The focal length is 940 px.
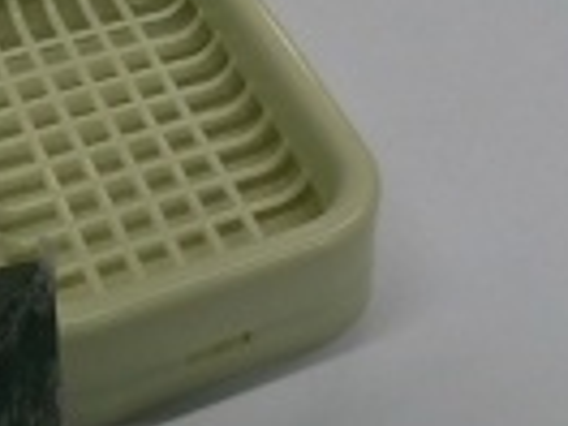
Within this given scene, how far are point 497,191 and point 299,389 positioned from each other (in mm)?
75

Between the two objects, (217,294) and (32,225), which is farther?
(32,225)

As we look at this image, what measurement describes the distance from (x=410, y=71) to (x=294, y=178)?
6.8cm

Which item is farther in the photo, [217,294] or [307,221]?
[307,221]

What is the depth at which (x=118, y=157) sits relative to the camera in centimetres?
21.1

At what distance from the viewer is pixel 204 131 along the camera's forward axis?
0.716ft

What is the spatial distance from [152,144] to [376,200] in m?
0.058

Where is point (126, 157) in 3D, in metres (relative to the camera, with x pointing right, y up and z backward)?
(-0.035, 0.012, -0.208)

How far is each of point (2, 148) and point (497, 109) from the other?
4.96 inches

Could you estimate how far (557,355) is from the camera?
200mm

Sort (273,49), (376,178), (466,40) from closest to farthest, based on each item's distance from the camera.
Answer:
(376,178) < (273,49) < (466,40)

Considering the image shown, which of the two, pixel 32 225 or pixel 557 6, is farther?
pixel 557 6

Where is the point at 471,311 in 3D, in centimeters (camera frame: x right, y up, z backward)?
(4.1, -2.2, -20.6)

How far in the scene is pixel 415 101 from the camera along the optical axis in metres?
0.249

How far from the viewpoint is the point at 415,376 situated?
19.4 cm

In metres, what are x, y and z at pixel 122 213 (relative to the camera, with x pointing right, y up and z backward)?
(-0.034, 0.000, -0.197)

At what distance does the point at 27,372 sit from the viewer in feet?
0.289

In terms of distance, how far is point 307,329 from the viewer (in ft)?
0.625

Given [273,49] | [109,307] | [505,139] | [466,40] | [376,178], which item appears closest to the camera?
[109,307]

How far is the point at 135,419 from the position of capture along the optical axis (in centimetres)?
18.5

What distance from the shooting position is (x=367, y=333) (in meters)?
0.201

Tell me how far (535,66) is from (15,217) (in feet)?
0.483

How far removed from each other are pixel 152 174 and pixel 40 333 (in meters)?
0.117
